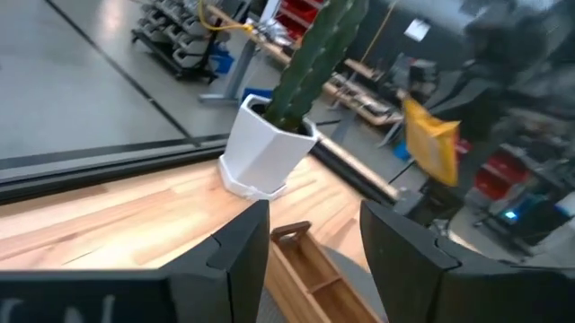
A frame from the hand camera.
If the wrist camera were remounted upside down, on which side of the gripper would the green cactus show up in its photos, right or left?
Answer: left
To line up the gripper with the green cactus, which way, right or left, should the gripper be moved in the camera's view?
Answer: right
